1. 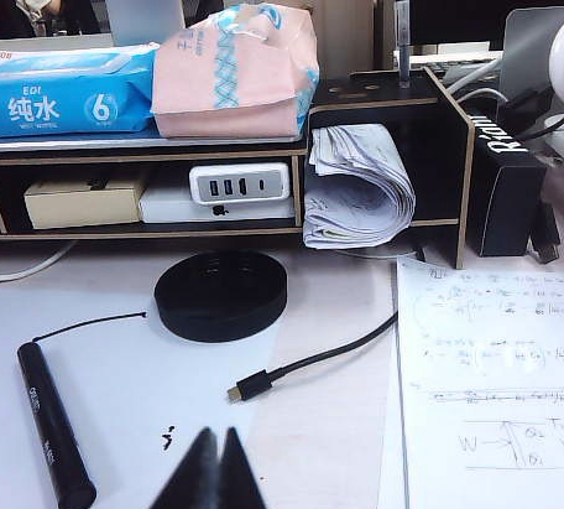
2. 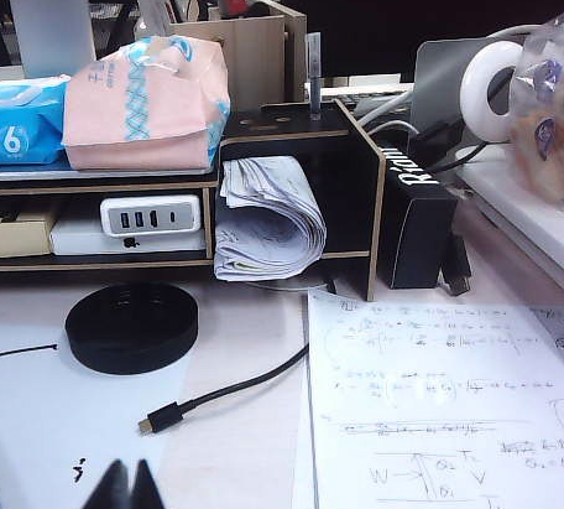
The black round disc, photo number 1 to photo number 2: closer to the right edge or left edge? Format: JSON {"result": "left edge"}
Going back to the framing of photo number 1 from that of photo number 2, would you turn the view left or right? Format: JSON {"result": "left"}
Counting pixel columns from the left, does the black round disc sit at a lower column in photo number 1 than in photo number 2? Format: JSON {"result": "no"}
